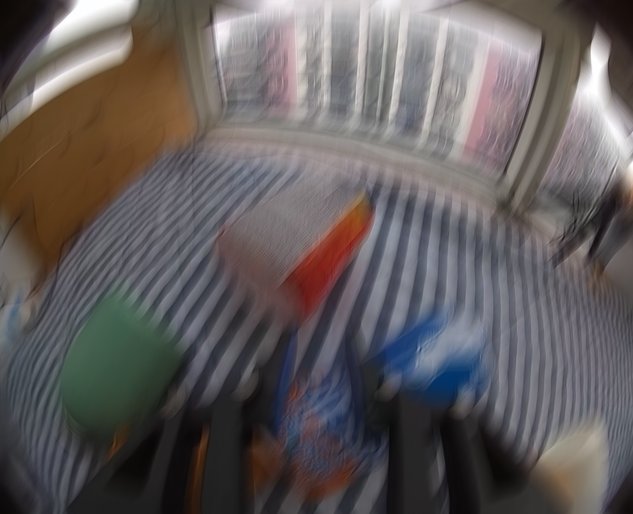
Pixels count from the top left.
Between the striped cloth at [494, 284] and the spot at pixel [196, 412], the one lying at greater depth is the striped cloth at [494, 284].
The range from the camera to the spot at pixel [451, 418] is 6 cm.
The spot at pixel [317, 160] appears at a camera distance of 35 cm.
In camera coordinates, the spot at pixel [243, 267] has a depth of 14 cm.
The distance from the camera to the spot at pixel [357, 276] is 21 cm.
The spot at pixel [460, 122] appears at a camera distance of 30 cm.
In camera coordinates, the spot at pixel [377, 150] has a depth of 38 cm.
